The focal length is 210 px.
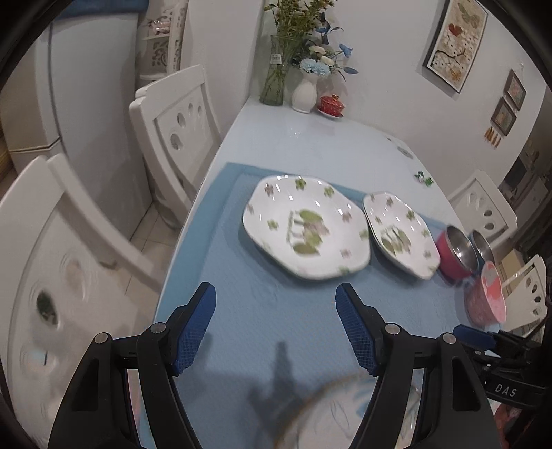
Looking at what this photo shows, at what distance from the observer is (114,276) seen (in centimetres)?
86.6

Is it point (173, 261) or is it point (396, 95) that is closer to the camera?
point (173, 261)

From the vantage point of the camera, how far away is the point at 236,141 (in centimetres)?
47.3

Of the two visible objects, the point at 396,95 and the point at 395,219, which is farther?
the point at 396,95

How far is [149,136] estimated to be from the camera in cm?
27.6

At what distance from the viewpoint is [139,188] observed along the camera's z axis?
1.011 metres

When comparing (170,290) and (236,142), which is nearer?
(170,290)

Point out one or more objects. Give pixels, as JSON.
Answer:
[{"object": "red steel bowl", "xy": [455, 254]}, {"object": "tilted pink cartoon bowl", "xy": [486, 297]}]

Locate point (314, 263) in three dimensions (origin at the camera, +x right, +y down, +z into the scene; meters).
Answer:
(0.053, 0.042, 0.272)

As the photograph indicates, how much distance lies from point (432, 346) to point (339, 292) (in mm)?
60

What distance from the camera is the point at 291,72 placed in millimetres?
632

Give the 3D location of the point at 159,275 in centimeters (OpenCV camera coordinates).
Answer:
(-20.4, 8.0, 33.5)

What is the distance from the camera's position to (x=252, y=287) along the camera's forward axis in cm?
24.4

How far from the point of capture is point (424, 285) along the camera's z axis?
300mm

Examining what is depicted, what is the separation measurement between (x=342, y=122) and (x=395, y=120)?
1.017 ft

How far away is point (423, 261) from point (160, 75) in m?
0.948

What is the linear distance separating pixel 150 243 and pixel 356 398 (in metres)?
1.187

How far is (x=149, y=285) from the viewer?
336 mm
